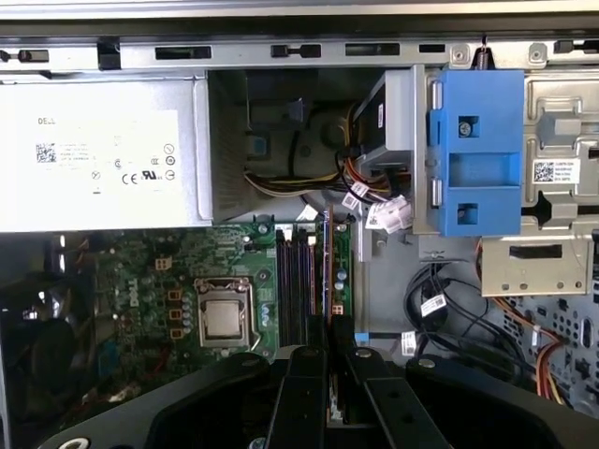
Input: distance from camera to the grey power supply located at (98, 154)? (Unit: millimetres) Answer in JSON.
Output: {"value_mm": 192}
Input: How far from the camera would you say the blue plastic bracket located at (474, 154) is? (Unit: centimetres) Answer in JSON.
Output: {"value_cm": 18.7}
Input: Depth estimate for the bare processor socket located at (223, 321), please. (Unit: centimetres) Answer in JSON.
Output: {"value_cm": 34.2}
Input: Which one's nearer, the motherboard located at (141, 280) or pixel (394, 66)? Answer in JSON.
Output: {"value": "pixel (394, 66)"}
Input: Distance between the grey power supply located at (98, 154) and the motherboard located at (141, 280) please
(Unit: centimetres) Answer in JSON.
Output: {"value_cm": 17.7}
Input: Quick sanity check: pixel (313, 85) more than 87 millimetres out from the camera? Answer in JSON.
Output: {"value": true}
